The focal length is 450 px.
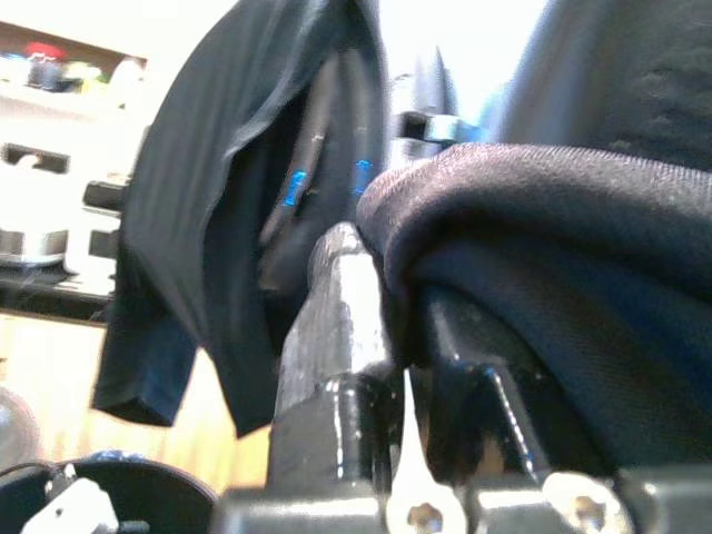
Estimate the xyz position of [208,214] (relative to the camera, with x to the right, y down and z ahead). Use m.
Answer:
(-0.108, -0.034, 0.328)

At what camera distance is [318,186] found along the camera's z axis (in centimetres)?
33.4

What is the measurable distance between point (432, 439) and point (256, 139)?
29.5cm

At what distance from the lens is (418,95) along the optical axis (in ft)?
1.012

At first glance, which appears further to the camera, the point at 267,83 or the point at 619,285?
the point at 267,83

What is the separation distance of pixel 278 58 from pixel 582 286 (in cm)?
33.4

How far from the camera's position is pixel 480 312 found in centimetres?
6.2

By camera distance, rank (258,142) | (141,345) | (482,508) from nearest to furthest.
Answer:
(482,508) < (258,142) < (141,345)

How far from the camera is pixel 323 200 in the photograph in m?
0.336

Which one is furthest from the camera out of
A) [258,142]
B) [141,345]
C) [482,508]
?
[141,345]

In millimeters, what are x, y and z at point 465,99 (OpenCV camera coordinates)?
(76, -113, 313)

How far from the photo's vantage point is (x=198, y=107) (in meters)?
0.403

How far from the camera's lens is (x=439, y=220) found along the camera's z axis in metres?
0.062

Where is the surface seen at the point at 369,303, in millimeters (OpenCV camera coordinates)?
(2, 6, 62)

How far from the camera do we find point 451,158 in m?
0.067

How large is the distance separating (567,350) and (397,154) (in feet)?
0.865

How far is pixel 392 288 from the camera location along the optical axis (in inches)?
2.62

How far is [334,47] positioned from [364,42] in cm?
2.2

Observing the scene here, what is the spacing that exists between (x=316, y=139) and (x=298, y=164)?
2.2 centimetres

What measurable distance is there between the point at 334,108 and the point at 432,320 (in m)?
0.293

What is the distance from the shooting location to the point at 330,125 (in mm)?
329

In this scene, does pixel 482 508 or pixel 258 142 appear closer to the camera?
pixel 482 508

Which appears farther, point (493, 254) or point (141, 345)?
point (141, 345)
